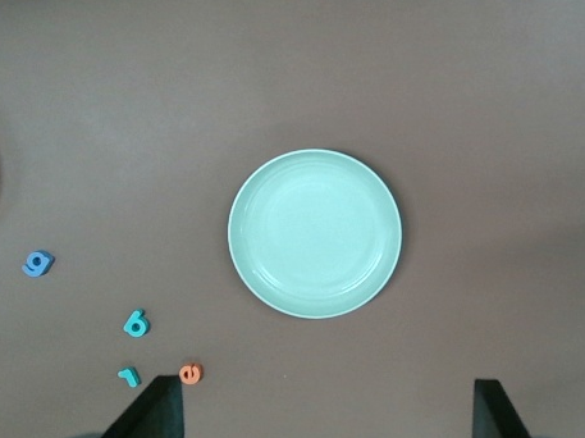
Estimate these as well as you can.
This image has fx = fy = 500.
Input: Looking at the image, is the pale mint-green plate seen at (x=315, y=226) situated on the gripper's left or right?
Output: left
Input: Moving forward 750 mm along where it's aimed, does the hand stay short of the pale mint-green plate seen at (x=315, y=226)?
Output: no
